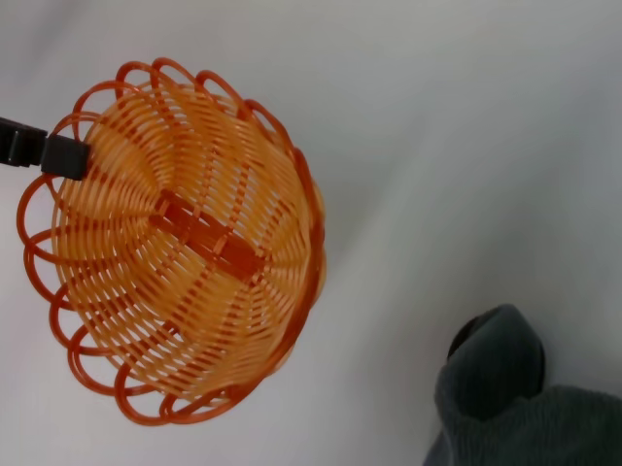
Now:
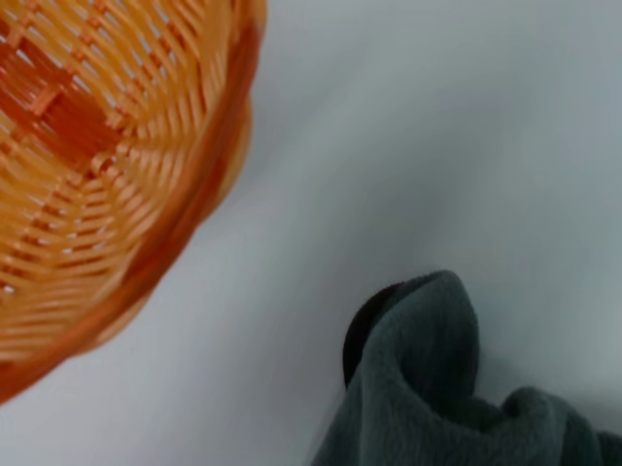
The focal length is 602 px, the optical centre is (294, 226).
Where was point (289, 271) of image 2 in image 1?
[371, 316]
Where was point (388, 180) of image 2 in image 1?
[422, 253]
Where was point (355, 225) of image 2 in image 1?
[407, 283]
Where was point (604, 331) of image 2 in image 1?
[577, 329]
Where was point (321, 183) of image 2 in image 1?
[382, 261]
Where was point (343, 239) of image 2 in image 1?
[401, 293]
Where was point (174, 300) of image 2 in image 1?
[307, 342]
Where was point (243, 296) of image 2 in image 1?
[347, 335]
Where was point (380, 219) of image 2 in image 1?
[422, 278]
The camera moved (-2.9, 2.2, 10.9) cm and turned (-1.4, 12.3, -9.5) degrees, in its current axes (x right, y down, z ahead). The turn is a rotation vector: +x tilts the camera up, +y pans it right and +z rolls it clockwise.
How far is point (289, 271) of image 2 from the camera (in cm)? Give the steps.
Same point in image 1: (371, 316)
Lens distortion: small
Corrected for the turn = (371, 316) rotated by (1.4, -12.3, 9.5) degrees = (227, 302)
Shift in x = 227 - 289 = -62 px
Pixels from centre = 227 - 294 = -67 px
Depth = (focal length × move right - pixels from centre × move ahead) / shift = (602 × (-2.9) - (-67) × 10.9) / (-62) = (-1745.8 - (-730.3)) / (-62) = -1015.5 / (-62) = 16.4 cm
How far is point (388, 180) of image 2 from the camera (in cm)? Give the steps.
Same point in image 1: (422, 253)
Lens distortion: small
Corrected for the turn = (422, 253) rotated by (1.4, -12.3, 9.5) degrees = (287, 248)
Shift in x = 287 - 388 = -101 px
Pixels from centre = 287 - 294 = -7 px
Depth = (focal length × move right - pixels from centre × move ahead) / shift = (602 × (-2.9) - (-7) × 10.9) / (-101) = (-1745.8 - (-76.3)) / (-101) = -1669.5 / (-101) = 16.5 cm
